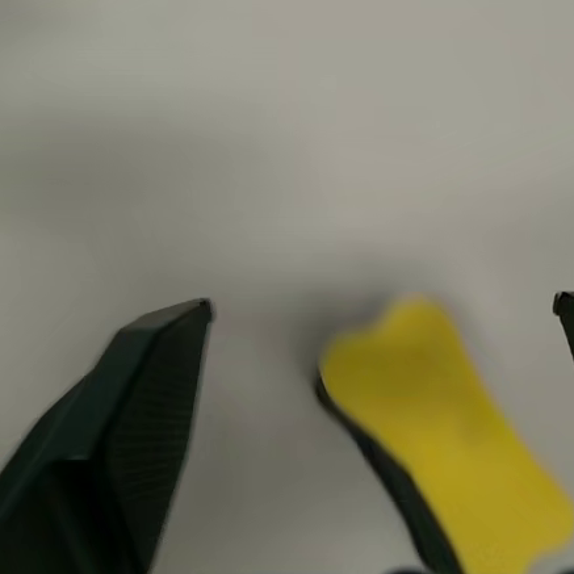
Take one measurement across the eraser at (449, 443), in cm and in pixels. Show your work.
Actual size ~ 3.7 cm
Endpoints: (385, 487), (501, 410)
Size in pixels = sqrt((501 - 385)**2 + (487 - 410)**2) = 139 px
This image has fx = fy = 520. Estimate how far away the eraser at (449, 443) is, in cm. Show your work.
Depth = focal length * actual size / size in pixels = 520 * 3.7 / 139 = 13.8 cm
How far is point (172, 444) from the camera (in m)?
0.079
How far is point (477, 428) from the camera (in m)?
0.135
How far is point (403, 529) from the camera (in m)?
0.122
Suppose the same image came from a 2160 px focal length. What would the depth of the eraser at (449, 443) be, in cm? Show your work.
Depth = focal length * actual size / size in pixels = 2160 * 3.7 / 139 = 57.5 cm
